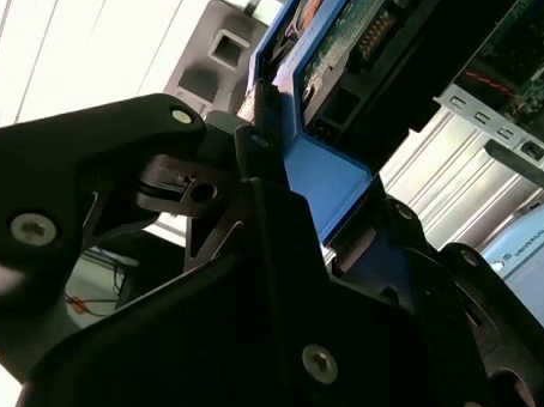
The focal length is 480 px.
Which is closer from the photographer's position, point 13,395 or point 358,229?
point 13,395

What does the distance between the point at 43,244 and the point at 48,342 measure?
0.045 ft

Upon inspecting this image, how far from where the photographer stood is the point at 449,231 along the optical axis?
1.952 ft

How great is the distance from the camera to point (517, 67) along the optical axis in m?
0.402

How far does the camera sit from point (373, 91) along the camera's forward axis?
0.124 metres

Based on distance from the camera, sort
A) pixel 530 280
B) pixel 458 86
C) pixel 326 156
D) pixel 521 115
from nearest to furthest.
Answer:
pixel 326 156, pixel 458 86, pixel 521 115, pixel 530 280

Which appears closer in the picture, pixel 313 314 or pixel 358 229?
pixel 313 314

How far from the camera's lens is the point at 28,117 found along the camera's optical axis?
50.7 centimetres

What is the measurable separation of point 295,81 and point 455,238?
1.669 feet

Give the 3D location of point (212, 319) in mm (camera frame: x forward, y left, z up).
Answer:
(73, 9, -17)

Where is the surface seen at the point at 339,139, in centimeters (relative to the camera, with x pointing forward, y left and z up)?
(13.2, -1.9, 1.8)

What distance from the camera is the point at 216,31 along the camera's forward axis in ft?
1.360

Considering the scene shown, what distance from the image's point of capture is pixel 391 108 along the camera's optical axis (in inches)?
4.93

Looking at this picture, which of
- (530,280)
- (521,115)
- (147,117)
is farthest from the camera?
(530,280)

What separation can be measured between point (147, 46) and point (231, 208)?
0.406 metres

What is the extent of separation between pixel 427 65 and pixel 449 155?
0.442m

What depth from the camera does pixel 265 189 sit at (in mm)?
95

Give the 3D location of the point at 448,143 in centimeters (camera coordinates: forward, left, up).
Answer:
(52.0, -19.6, 6.7)

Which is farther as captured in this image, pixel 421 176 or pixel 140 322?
pixel 421 176

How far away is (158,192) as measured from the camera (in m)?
0.106

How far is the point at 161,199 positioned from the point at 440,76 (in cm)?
7.6

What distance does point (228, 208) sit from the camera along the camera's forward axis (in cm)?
10.4
